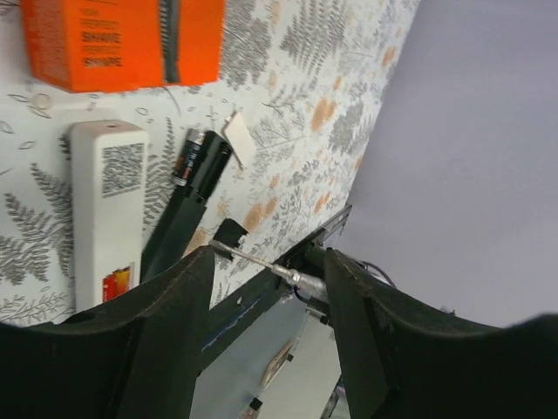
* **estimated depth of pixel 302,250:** 65.5 centimeters
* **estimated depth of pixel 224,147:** 27.7 centimeters
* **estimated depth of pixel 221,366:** 54.2 centimeters
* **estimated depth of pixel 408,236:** 86.2 centimeters
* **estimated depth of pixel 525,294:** 76.9 centimeters
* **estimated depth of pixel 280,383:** 260.6 centimeters
